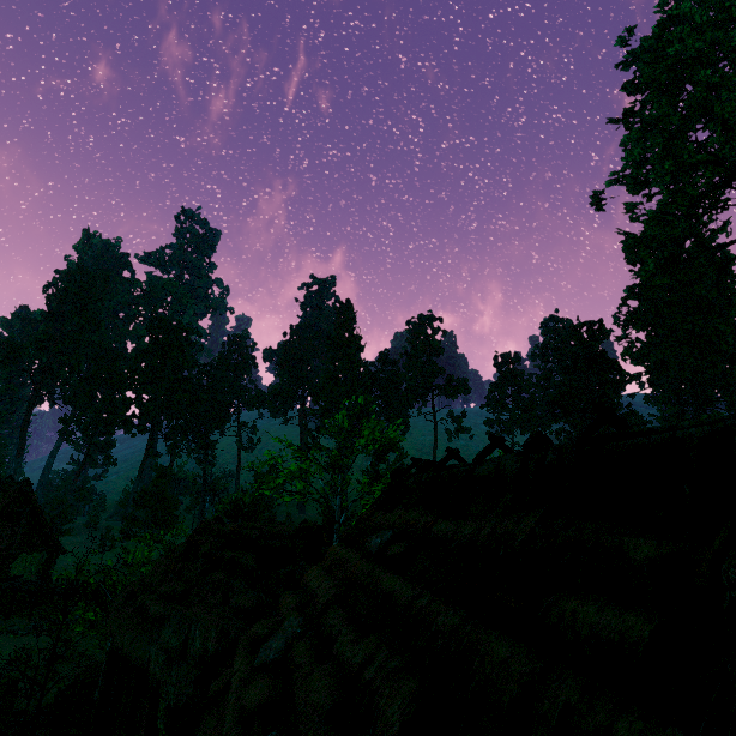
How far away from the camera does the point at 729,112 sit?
90.8 ft

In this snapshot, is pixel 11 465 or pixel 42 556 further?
pixel 11 465

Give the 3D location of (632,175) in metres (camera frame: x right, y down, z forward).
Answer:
(26.47, -19.29, 38.49)

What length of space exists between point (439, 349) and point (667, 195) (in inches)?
1203

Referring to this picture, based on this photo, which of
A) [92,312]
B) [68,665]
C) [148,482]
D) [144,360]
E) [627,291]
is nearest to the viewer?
[68,665]

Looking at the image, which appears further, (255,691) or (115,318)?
(115,318)

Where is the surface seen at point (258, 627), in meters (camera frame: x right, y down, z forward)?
(-2.29, 5.41, 8.02)

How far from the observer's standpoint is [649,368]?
4739 centimetres

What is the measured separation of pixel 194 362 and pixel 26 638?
130 ft

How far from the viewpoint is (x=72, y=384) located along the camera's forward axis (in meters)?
50.6

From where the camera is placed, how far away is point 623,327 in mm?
45707

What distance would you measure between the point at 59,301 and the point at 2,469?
89.2 feet

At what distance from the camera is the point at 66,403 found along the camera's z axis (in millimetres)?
47651

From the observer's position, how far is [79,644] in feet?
59.0

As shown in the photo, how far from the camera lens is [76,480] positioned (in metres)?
49.4

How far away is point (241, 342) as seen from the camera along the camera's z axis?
63.5 m

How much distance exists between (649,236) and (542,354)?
21938 mm

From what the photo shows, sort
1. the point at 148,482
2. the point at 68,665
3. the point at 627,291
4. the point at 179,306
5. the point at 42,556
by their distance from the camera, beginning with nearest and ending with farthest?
the point at 68,665 → the point at 42,556 → the point at 627,291 → the point at 148,482 → the point at 179,306

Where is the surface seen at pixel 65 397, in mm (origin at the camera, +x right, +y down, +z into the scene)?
(-40317, 3893, 50817)

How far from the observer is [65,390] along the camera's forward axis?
50.6m

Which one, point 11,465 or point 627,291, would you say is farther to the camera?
point 11,465

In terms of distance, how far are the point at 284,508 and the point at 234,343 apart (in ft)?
92.8

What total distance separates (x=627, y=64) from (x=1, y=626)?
69.9m
